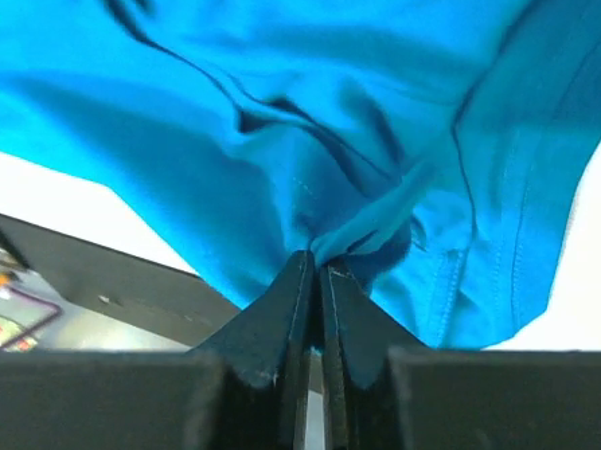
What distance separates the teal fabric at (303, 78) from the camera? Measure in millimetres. ~161 millimetres.
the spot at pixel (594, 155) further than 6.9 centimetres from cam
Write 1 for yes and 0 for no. 1
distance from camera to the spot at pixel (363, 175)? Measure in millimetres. ~177 millimetres.
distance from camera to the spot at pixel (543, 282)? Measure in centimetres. ~19.5 centimetres.
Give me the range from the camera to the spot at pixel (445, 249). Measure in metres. ~0.197 metres.
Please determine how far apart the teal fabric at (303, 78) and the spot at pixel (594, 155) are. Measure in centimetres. ~8.9 centimetres.
